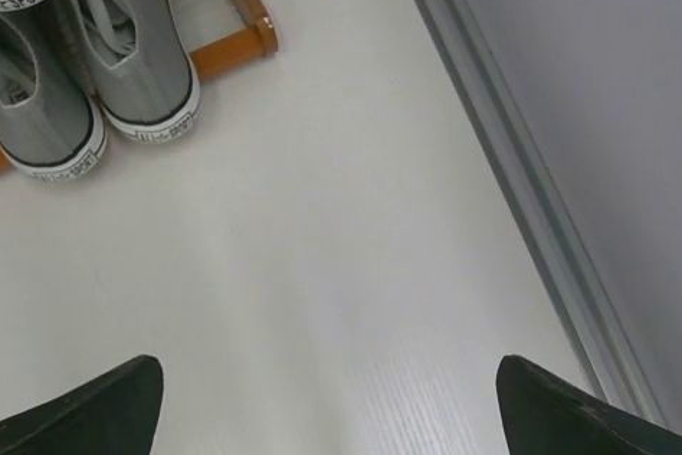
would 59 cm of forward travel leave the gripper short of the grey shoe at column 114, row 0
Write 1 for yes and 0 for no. 0
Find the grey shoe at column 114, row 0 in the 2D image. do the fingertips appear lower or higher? lower
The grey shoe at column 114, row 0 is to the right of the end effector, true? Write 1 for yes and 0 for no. 0
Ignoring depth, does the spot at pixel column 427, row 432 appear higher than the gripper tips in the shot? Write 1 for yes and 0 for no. 0
